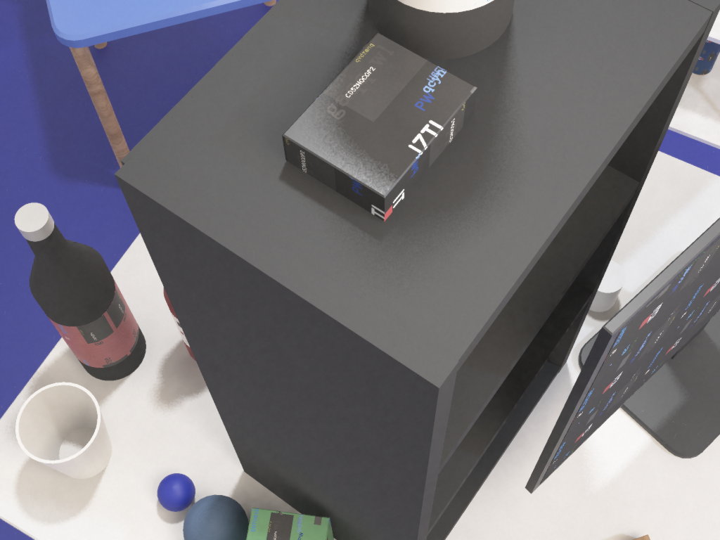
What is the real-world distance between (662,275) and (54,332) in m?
1.441

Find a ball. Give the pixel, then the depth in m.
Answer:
[176, 492], 1.028 m

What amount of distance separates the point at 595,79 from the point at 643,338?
21.7 centimetres

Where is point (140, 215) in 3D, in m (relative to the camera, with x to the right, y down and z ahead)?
(-0.129, -0.032, 0.583)

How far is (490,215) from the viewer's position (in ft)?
1.760

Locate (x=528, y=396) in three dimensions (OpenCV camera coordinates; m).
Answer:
(0.185, 0.138, 1.091)

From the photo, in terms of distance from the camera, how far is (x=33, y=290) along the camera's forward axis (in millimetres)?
966

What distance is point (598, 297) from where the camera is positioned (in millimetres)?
1124

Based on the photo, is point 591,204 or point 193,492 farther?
point 193,492

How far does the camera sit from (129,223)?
194.1 centimetres

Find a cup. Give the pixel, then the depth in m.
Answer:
(65, 430), 1.086 m

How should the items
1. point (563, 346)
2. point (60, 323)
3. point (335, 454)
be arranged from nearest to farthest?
point (335, 454)
point (60, 323)
point (563, 346)

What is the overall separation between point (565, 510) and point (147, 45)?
58.45 inches

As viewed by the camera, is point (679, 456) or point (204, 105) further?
point (679, 456)

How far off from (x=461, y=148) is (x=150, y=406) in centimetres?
66.5

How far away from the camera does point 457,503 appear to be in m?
1.039

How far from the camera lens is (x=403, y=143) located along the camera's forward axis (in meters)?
0.528

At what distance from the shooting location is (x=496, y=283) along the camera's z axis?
51.7 cm

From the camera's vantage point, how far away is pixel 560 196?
541 millimetres
